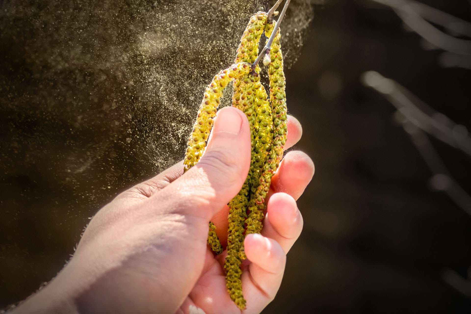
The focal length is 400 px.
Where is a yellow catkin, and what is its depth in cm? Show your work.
Pixel: (247, 108)
Edge pixels: (233, 301), (255, 14)
Apparent size = √((255 - 233)² + (301 - 14)²) = 288 px
Actual size ≈ 16.0 cm
Distance from the camera = focal length · actual size / apparent size = 400 · 16.0 / 288 = 22.2 cm
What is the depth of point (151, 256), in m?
0.194
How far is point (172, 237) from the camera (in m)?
0.197
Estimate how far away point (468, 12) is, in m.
0.328
